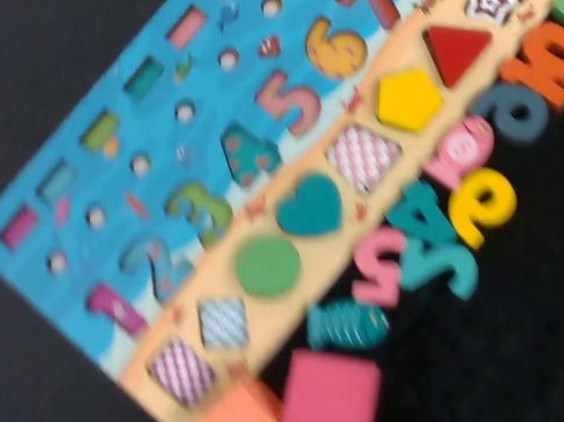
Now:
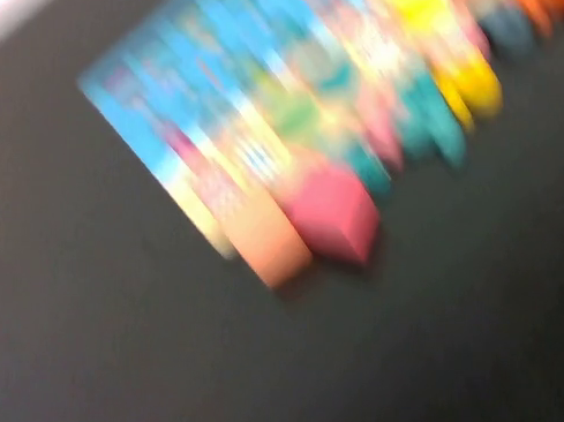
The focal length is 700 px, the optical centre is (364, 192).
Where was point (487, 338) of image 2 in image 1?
out of view
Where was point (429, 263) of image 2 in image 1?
out of view
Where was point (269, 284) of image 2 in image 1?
out of view
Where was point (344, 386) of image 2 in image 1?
out of view
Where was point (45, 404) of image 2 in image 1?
out of view
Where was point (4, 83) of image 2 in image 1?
out of view
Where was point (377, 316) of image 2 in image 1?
out of view
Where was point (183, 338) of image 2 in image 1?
out of view
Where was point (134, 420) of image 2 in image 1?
out of view
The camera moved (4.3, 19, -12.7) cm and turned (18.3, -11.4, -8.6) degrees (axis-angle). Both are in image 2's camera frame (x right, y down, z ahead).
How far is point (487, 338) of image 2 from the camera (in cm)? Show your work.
Match in image 1: out of view, so can't triangulate
Depth by eye ≈ 34.0 cm
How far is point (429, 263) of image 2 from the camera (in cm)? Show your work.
Match in image 1: out of view, so can't triangulate
Depth by eye ≈ 37.1 cm
